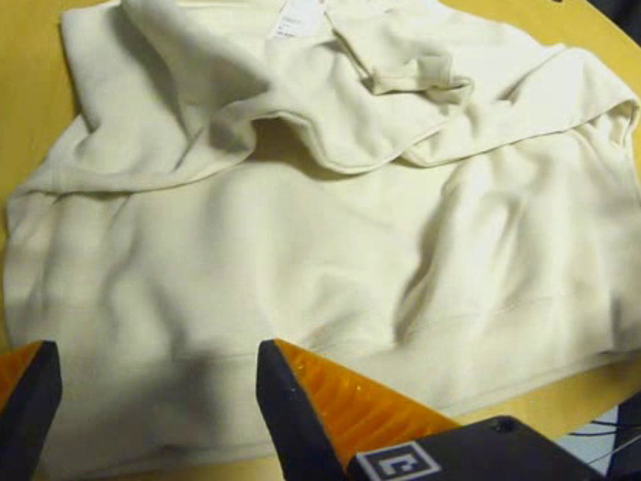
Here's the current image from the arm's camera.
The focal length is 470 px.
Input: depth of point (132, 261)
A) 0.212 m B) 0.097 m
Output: A)
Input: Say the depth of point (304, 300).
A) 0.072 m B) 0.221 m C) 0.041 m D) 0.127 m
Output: B)
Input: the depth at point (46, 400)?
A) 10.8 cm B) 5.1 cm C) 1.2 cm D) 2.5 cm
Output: A)
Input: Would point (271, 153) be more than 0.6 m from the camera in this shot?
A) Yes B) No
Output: B)
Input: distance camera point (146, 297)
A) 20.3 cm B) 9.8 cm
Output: A)
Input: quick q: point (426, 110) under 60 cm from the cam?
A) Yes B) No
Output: A)
